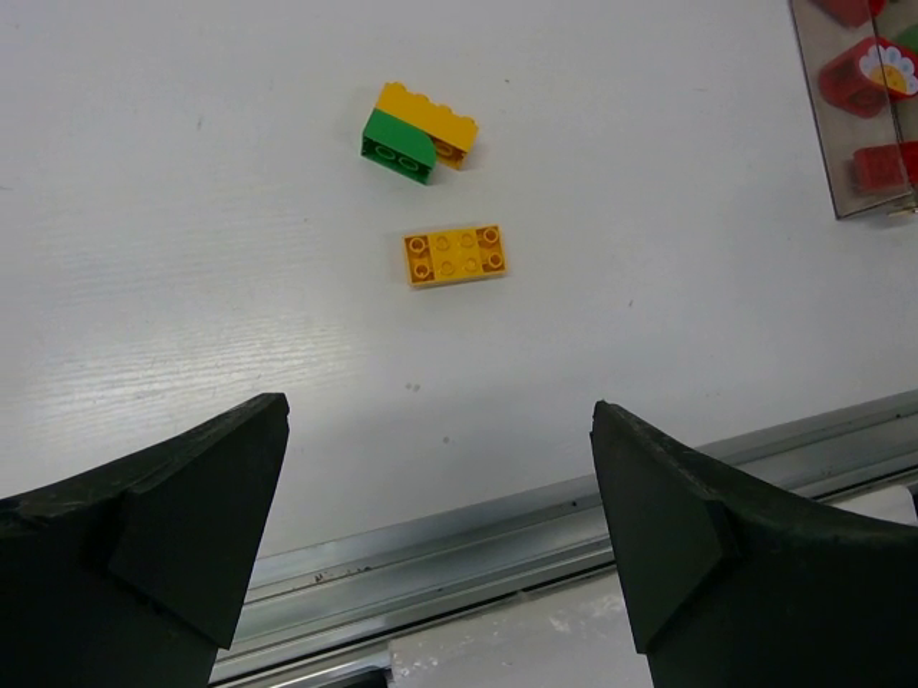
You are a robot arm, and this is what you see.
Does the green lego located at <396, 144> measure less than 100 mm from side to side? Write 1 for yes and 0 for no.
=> 1
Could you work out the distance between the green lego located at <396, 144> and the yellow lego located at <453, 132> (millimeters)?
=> 37 mm
